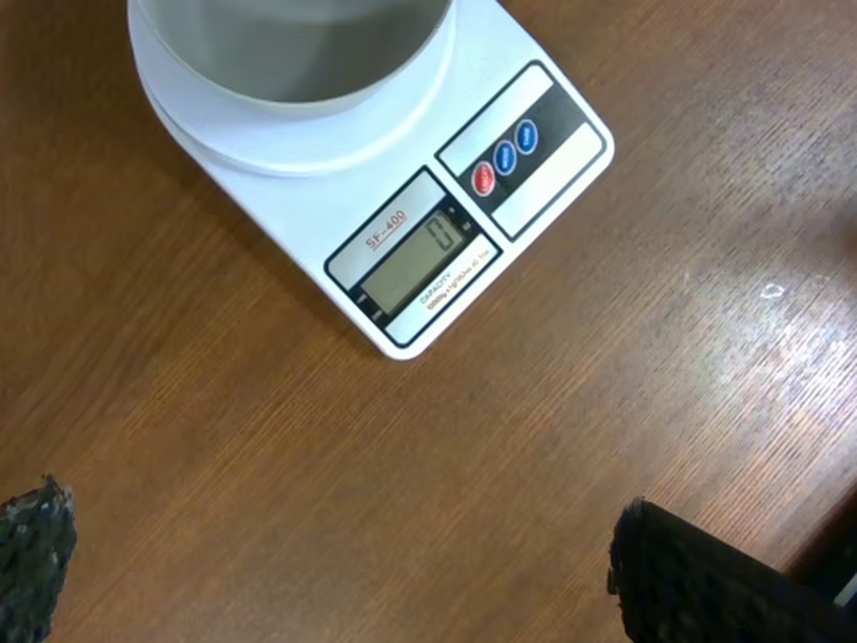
In the end effector's frame, what is the left/right and up/down move toward the white scale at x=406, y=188 (centimetres)? Use a full sentence. Answer: In the wrist camera view, aligning the jaws with the white scale takes a move of 2.5 cm right and 0.9 cm up.
How far back from the lens is the white scale (centimetres)? Use a full sentence. Answer: Judging by eye, the white scale is 27.0 cm from the camera.
